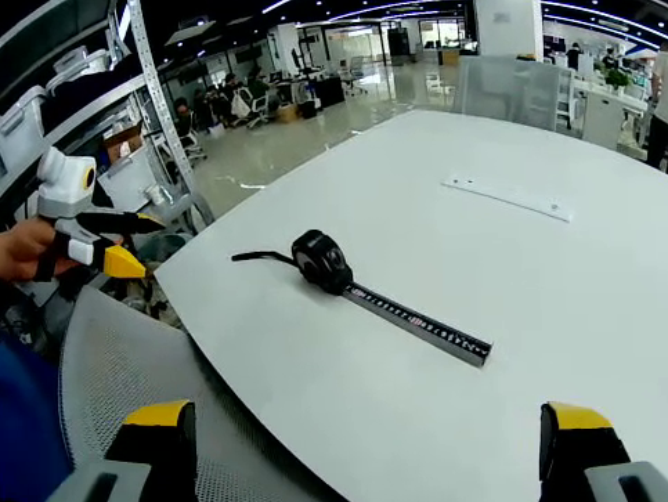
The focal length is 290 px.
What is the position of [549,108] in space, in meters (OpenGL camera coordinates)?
(0.820, 0.583, -0.819)

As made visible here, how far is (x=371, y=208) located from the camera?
23.56 inches

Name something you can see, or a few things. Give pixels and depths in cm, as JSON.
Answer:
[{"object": "tape measure", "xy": [321, 259], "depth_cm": 40.9}]

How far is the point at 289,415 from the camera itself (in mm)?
304

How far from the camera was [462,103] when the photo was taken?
3.590 feet

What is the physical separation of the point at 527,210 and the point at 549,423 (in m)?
0.534

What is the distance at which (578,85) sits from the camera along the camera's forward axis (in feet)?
5.749

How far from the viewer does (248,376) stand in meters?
0.359

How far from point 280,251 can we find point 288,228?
0.231ft

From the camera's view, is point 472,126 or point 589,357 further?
point 472,126

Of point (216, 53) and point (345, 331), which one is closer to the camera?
point (345, 331)

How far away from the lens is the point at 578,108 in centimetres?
192.6

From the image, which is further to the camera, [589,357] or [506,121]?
[506,121]

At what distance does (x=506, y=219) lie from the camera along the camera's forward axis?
479mm

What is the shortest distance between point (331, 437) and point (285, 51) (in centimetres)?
659.3

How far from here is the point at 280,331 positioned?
40.8cm

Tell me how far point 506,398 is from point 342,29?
6.979 m

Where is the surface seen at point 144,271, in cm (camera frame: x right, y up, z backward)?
(-18.8, -1.7, -24.7)
